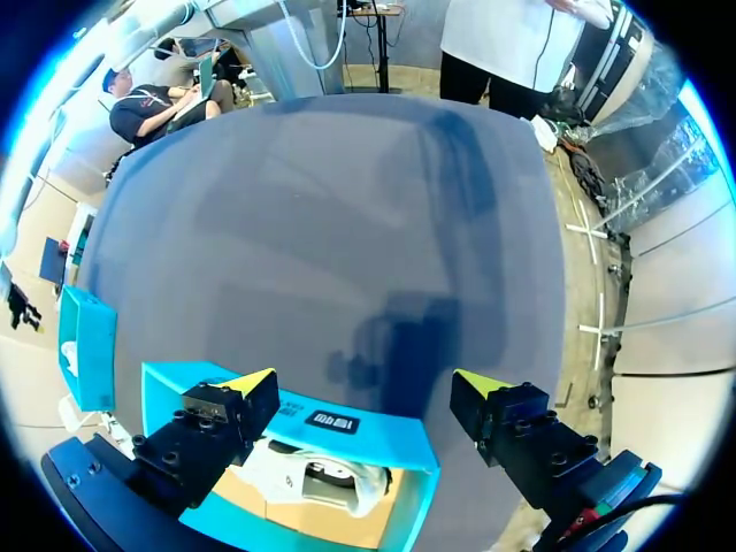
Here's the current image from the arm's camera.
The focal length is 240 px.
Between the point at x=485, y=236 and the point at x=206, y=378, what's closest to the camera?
point at x=206, y=378
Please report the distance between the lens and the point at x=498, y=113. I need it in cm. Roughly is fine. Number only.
42
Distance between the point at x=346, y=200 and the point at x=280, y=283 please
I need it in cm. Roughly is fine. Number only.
17
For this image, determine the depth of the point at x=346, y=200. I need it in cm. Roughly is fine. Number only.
39
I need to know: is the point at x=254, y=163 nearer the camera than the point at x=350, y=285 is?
No
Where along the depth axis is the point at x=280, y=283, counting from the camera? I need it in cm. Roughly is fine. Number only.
36
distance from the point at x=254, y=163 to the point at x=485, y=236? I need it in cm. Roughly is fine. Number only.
47
